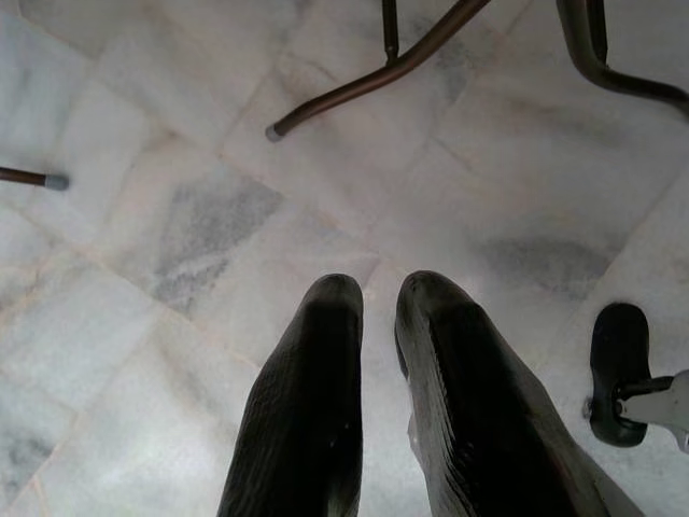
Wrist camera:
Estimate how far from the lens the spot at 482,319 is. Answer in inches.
2.9 inches
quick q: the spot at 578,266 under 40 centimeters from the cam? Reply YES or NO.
NO
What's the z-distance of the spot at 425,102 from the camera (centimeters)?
67.8 centimeters
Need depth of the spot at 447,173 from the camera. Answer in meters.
0.666 meters
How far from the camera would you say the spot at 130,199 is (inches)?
28.8 inches
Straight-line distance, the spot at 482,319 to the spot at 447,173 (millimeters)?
622 millimeters
